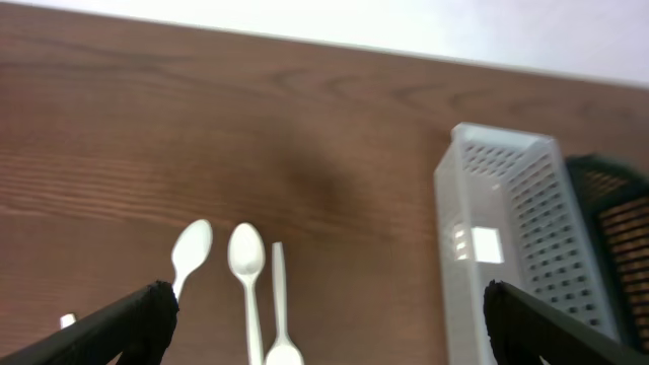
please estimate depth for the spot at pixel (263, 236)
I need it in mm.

Roughly 385 millimetres

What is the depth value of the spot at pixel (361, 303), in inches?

Roughly 14.3 inches

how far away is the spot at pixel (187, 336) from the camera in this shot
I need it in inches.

Roughly 12.8 inches

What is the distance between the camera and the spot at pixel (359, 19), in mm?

Roughly 527 millimetres

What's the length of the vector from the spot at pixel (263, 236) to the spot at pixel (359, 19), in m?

Roughly 0.377 metres

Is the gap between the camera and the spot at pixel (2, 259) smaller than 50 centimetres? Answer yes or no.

Yes

